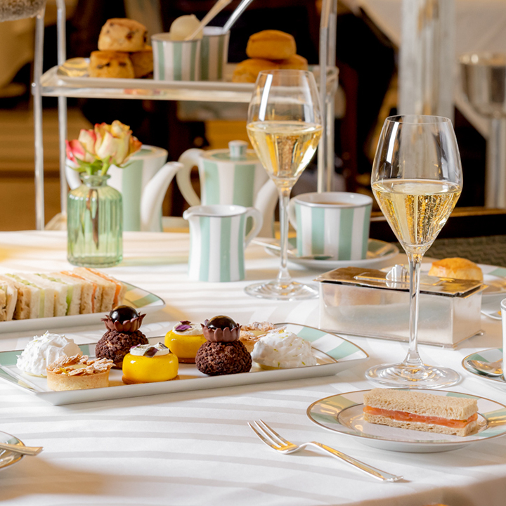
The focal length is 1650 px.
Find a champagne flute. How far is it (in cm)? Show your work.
Location: (416, 219)
Edges: (411, 386), (419, 117)
Span in pixels = √((419 - 411)² + (386 - 117)²) = 269 px
Real span ≈ 22.6 cm
Depth = focal length · real span / span in pixels = 1650 · 22.6 / 269 = 138.6 cm
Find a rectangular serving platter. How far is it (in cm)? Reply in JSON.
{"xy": [185, 372], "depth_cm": 142.7}
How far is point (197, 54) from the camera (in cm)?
208.9
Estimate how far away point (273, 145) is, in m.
1.721
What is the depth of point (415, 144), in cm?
137.2
